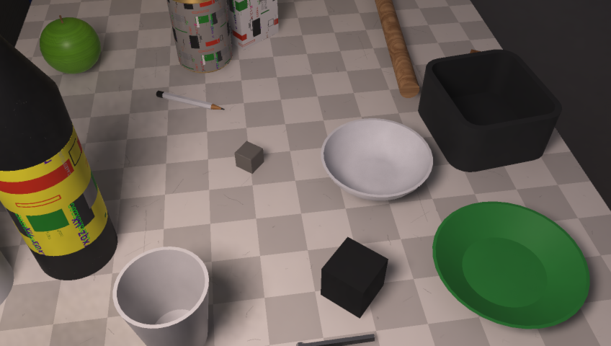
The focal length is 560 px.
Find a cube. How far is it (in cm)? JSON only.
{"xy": [353, 277], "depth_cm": 48.7}
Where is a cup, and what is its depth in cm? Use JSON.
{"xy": [165, 297], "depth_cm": 49.5}
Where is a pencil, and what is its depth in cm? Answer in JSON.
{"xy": [187, 100], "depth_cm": 70.8}
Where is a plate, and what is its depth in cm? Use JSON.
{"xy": [511, 264], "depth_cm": 54.2}
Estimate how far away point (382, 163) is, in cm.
63.6
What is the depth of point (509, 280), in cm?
53.0
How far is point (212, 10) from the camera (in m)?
0.69
